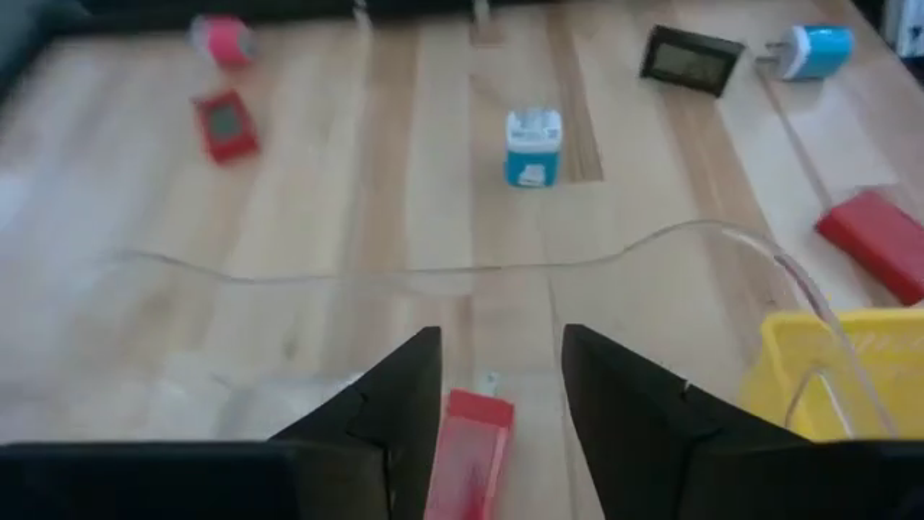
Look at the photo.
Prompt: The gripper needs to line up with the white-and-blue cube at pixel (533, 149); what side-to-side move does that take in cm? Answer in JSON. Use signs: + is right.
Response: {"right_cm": 3}

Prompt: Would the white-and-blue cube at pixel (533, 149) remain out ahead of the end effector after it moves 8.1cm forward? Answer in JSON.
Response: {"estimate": true}

